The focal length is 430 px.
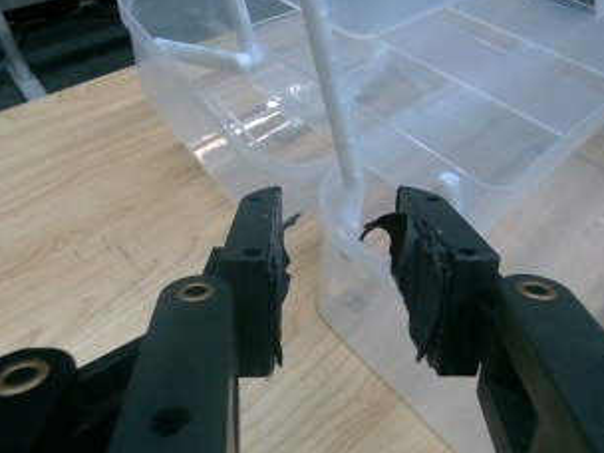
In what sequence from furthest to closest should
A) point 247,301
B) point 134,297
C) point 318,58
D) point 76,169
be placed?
1. point 76,169
2. point 134,297
3. point 318,58
4. point 247,301

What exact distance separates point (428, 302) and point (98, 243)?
287 mm

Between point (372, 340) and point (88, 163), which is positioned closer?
point (372, 340)

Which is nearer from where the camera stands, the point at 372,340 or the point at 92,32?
the point at 372,340

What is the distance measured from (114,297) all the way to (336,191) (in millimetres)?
176

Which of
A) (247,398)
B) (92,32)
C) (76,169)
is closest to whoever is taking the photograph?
(247,398)

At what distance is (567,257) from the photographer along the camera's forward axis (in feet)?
1.07

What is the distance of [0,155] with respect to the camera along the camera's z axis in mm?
370

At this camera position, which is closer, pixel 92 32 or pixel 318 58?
pixel 318 58

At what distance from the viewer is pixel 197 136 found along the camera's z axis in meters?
0.30

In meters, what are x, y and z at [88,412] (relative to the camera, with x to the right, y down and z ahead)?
(-0.032, 0.028, 0.064)

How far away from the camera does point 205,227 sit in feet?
1.08

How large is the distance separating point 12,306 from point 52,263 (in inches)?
1.47

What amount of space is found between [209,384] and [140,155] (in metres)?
0.36

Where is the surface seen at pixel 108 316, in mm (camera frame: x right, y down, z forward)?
(-125, 59, 279)

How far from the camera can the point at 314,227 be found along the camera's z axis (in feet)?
1.10

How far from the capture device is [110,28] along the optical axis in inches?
72.14

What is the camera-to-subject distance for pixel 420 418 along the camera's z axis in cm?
24.6

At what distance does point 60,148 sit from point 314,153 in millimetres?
224

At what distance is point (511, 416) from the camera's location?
0.07 m

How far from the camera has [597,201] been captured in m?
0.37

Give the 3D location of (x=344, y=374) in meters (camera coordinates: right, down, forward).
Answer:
(0.026, 0.090, 0.261)

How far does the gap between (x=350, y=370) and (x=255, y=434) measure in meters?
0.07
